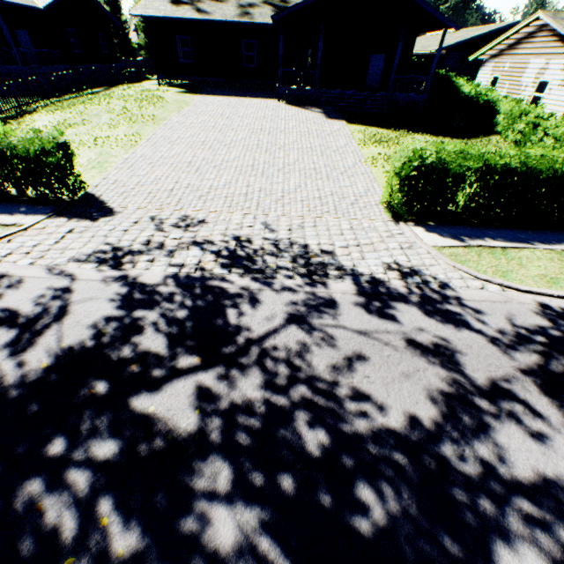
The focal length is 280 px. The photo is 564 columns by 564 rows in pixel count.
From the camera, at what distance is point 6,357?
428cm

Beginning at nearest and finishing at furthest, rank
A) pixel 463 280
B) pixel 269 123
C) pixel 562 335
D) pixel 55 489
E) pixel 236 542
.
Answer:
pixel 236 542 → pixel 55 489 → pixel 562 335 → pixel 463 280 → pixel 269 123

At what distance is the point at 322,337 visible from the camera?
4875mm

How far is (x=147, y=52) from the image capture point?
4656cm

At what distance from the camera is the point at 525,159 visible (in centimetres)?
762

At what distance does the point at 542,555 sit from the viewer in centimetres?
282

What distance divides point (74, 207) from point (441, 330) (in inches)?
397

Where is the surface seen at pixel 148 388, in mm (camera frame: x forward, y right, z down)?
(4012, -1899, 1511)

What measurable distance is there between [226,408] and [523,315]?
5896mm

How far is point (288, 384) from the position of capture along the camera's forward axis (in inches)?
164

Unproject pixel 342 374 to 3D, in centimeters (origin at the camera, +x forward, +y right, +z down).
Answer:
(432, 92, 142)

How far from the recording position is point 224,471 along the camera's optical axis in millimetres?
3254

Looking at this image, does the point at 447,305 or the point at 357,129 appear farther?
the point at 357,129

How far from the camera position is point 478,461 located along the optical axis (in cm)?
347

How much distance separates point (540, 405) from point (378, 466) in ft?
8.95

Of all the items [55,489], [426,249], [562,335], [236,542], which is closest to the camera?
[236,542]

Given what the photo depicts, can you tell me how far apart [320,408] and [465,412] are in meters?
2.05

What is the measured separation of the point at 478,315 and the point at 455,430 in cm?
268

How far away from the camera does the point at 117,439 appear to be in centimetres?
347

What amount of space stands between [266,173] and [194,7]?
1990 cm

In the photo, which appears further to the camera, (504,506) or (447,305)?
(447,305)

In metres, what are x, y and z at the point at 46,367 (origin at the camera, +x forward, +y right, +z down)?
(4.18, -3.49, 1.27)

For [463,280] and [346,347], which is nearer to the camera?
[346,347]
